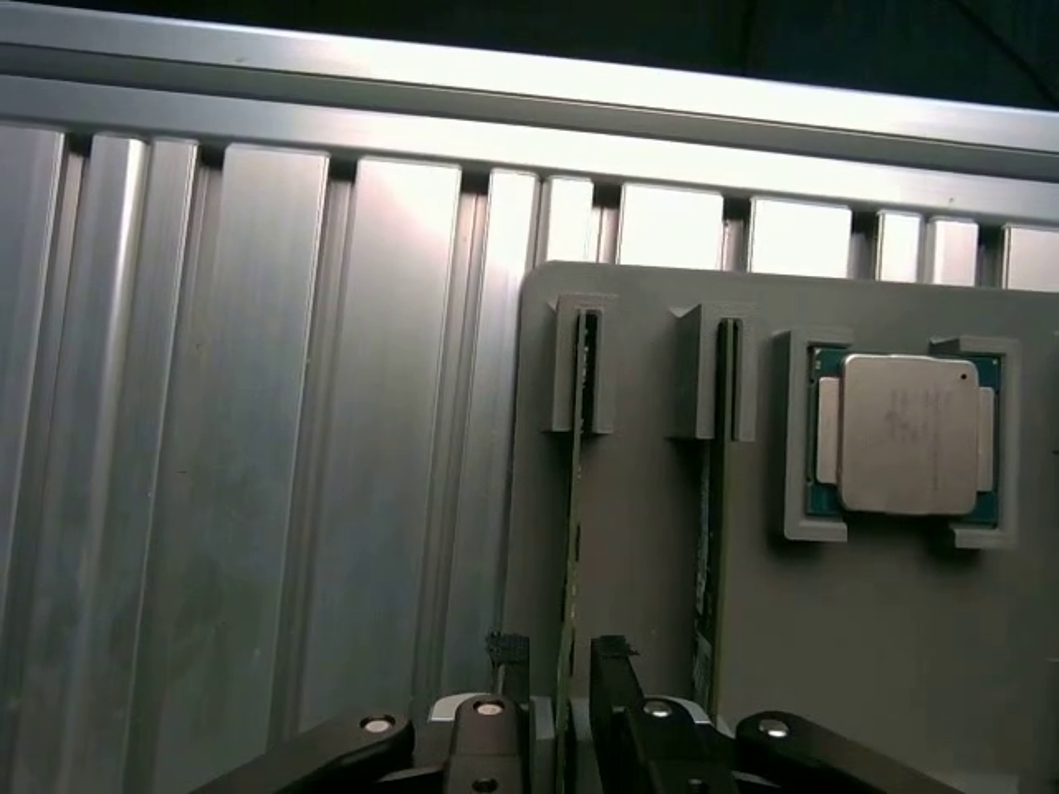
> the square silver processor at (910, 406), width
About 1.5 inches, judging by the image.
